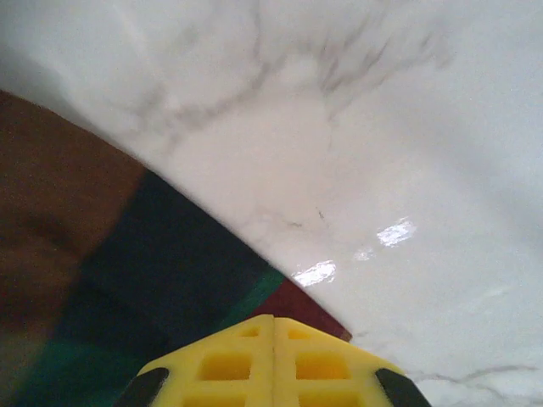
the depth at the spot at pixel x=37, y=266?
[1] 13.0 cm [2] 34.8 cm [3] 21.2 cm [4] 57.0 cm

[1]

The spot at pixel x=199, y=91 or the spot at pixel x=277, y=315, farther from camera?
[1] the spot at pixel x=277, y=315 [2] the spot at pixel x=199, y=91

[1]

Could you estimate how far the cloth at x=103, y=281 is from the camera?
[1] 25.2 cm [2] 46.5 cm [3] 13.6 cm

[3]

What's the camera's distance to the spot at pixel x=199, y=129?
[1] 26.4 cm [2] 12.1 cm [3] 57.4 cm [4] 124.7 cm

[2]

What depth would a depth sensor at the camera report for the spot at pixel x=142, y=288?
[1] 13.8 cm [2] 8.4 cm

[1]

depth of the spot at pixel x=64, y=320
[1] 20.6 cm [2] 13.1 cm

[2]

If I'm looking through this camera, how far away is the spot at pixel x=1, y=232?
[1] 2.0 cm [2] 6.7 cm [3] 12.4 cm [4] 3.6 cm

[3]

